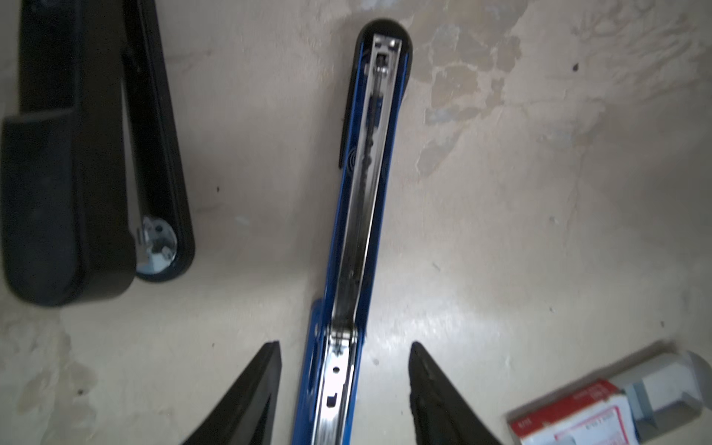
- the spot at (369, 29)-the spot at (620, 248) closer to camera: the spot at (369, 29)
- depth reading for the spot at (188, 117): 5 inches
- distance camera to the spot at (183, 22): 5 inches
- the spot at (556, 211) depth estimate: 6 inches
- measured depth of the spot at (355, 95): 5 inches
